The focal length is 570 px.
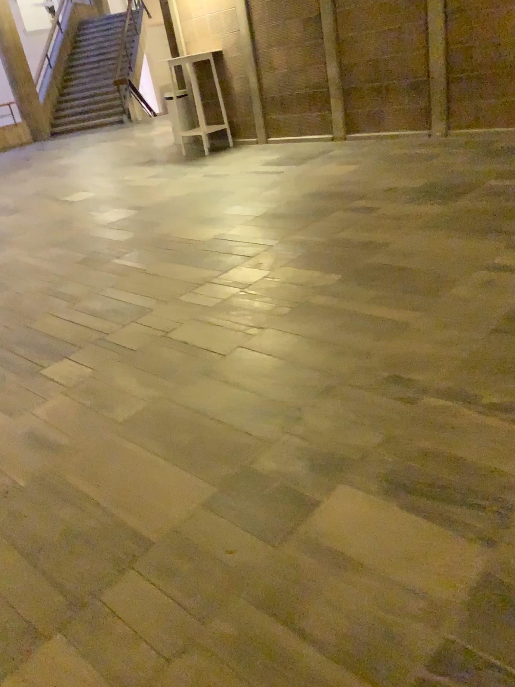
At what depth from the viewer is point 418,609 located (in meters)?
1.28

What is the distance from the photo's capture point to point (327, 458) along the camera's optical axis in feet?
5.90

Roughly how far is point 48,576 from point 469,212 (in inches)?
126

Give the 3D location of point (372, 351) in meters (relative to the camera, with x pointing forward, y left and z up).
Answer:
(2.33, -0.48, -0.06)

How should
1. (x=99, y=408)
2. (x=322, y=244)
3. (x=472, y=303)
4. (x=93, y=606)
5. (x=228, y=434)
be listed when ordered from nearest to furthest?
(x=93, y=606) → (x=228, y=434) → (x=99, y=408) → (x=472, y=303) → (x=322, y=244)

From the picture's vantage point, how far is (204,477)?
182 centimetres

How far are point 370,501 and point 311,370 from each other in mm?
768

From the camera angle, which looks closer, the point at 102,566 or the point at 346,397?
the point at 102,566

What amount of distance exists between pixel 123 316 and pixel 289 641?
85.2 inches

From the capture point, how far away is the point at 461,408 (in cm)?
190

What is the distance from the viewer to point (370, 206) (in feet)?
13.5

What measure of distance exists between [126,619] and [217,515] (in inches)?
14.8

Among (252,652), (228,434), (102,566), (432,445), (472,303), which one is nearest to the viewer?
(252,652)

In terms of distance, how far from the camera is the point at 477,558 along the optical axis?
138cm

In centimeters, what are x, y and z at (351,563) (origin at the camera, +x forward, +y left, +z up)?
(143, -24, -57)

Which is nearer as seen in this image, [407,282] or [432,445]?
[432,445]

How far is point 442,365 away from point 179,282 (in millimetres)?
1797

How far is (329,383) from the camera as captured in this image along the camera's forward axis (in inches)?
85.7

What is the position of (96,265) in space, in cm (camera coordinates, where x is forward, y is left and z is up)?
(402, 113, 50)

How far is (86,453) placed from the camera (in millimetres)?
2041

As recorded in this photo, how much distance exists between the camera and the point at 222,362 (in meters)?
2.47

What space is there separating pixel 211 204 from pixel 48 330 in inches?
89.1

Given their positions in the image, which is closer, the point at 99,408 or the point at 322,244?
the point at 99,408
